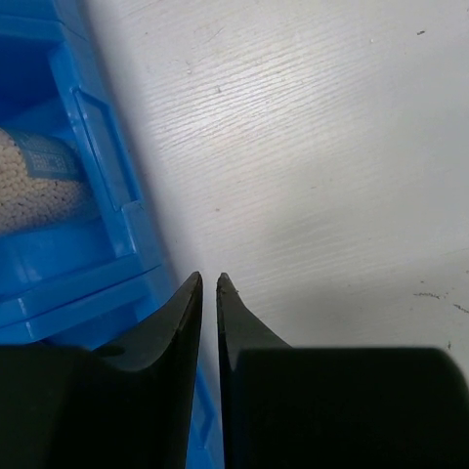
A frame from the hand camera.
The arm's lateral step to align the jaws with the blue bin at (7, 63) is 12 centimeters left.
From the lens, the blue bin at (7, 63) is about 22 centimeters away.
